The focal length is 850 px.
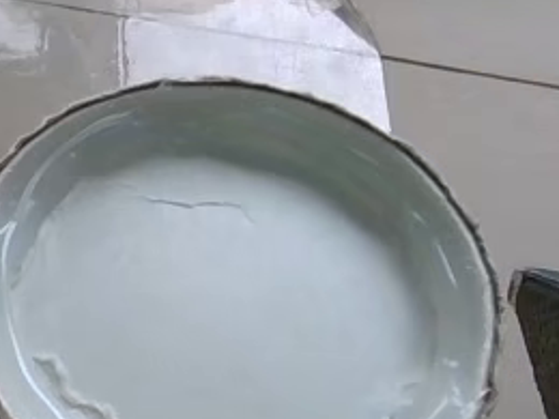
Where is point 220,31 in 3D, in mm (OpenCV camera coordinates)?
(-18, -52, 248)

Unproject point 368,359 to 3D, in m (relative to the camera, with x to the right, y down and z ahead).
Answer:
(0.008, 0.014, 0.084)

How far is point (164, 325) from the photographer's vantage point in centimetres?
8.2

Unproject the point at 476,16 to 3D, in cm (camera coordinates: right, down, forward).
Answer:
(5.8, -5.9, 27.1)

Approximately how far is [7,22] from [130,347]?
184mm

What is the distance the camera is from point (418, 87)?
245mm

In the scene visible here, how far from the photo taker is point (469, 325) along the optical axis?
0.09m

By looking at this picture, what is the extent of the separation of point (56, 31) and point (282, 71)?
66mm

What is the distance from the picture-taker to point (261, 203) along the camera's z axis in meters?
0.09

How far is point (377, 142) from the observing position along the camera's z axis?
9.5 cm

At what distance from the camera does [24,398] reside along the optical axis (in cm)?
6.9

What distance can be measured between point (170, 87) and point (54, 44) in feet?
0.50

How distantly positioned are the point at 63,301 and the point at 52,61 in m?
0.16

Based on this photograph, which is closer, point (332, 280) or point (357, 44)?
point (332, 280)

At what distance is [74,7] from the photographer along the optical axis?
24.8 cm

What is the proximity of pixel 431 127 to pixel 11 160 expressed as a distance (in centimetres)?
16.5

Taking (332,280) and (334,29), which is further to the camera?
(334,29)

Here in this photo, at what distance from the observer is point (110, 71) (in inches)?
9.05

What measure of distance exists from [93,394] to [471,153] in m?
0.17

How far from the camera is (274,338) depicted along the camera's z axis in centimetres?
8.4
